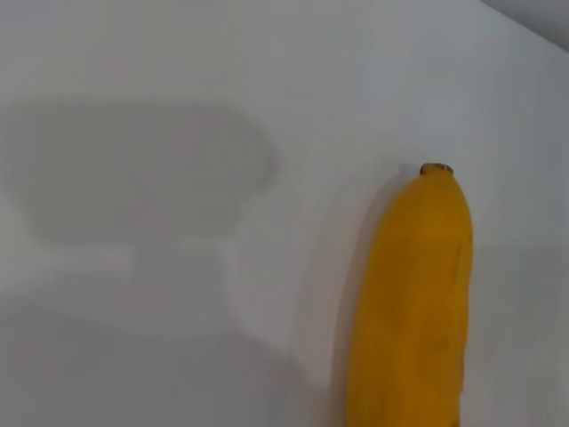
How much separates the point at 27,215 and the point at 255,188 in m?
0.086

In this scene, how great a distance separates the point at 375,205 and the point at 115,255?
0.404 ft

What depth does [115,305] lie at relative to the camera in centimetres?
19.3

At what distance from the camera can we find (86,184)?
193mm

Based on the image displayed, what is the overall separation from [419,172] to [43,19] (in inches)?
7.05

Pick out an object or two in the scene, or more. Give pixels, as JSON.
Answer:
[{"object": "banana", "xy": [413, 303]}]

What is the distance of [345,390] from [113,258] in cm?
11.5

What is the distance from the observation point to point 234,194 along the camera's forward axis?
220 mm

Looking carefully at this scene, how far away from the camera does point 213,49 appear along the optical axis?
0.222 meters

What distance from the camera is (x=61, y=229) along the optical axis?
0.187 m

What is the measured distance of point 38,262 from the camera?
183 millimetres

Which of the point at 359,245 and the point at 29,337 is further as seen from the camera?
the point at 359,245

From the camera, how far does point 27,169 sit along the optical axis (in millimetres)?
185

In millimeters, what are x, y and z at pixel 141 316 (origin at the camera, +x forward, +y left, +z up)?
(197, 49, -36)

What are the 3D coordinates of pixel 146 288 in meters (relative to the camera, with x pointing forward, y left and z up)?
(0.199, 0.048, -0.027)

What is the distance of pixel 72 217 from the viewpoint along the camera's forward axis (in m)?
0.189
